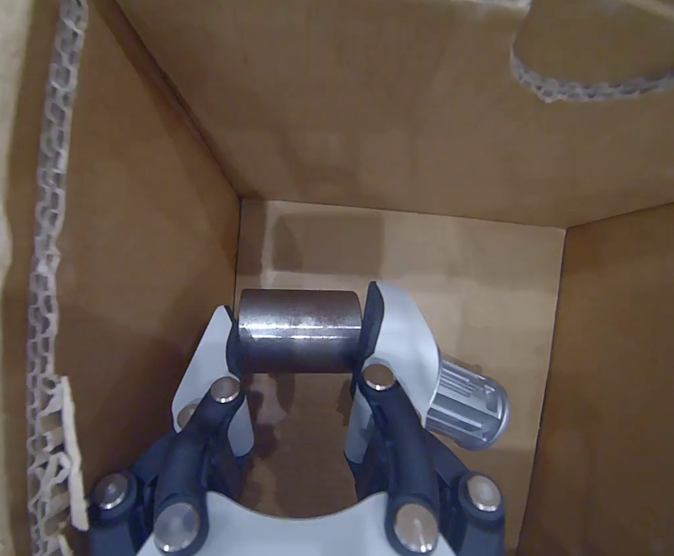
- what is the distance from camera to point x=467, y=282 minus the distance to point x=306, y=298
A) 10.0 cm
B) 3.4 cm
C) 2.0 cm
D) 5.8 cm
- A
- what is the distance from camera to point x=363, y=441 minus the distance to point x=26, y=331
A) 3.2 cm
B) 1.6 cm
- A
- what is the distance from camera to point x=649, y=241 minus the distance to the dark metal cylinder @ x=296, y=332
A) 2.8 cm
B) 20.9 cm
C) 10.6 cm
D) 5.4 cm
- D
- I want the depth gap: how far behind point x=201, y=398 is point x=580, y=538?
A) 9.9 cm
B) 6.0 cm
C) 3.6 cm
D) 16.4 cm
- A
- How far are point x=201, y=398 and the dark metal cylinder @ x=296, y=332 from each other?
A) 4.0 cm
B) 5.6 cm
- A
